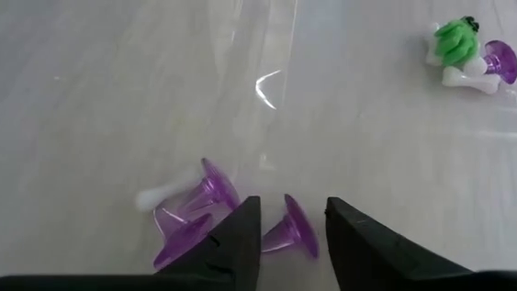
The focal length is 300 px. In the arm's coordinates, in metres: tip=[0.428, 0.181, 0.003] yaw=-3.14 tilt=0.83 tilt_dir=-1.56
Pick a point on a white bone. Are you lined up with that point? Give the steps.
White bone: pixel (485, 83)
Spot straight below the gripper: (301, 215)
Error right in the image ≈ 0.086 m
Error up in the image ≈ 0.062 m
Image right, in the arm's axes = (cos(yaw), sin(yaw)) = (cos(-3.14), sin(-3.14)) = (-1.000, -0.002)
Image up, in the arm's axes = (-sin(yaw), cos(yaw)) = (0.002, -1.000)
Move = error right * image right + error up * image up = 0.086 * (-1.000, -0.002) + 0.062 * (0.002, -1.000) = (-0.086, -0.062) m
New position = tip + move = (0.428, 0.181) + (-0.086, -0.062) = (0.342, 0.119) m
Distance to move = sqrt((-0.086)^2 + (-0.062)^2) = 0.106 m
Lined up (within 0.02 m)? 0.106 >= 0.02, so no
